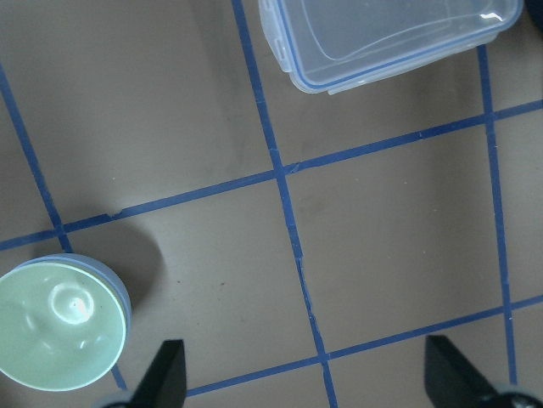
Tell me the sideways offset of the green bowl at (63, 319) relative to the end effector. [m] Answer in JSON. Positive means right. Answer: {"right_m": -0.25}
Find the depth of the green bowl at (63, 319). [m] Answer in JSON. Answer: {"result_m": 0.44}
